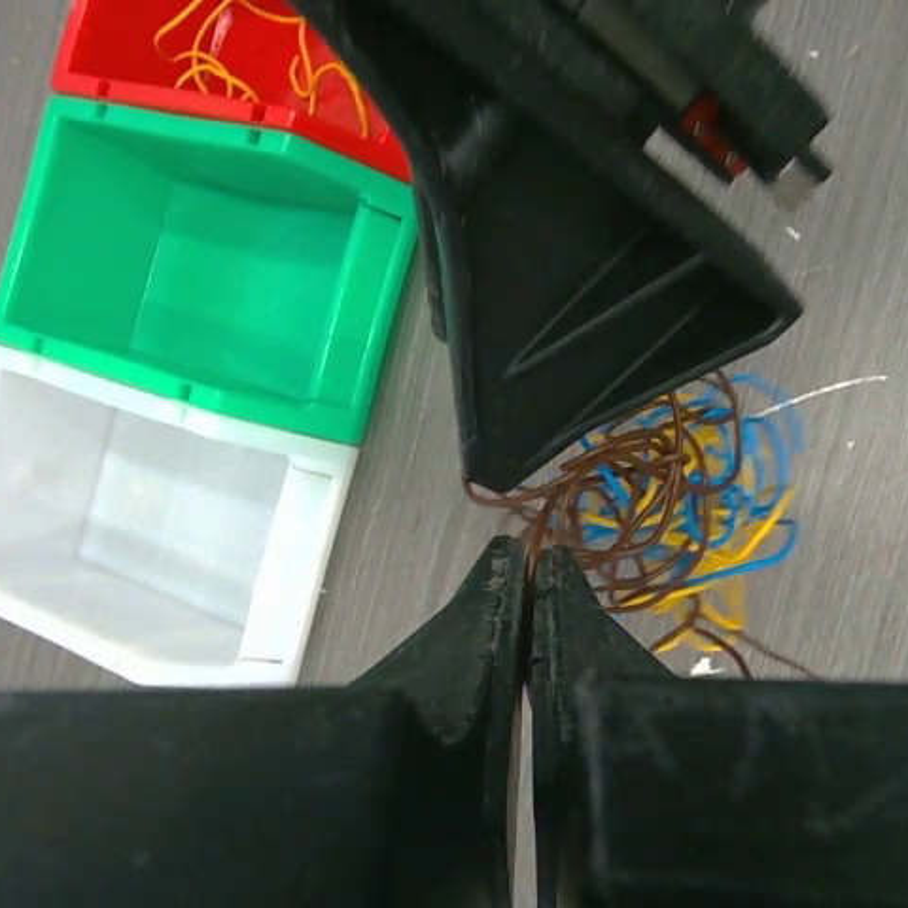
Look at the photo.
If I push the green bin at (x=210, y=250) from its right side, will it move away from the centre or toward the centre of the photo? away from the centre
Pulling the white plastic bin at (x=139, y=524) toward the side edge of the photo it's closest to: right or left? left
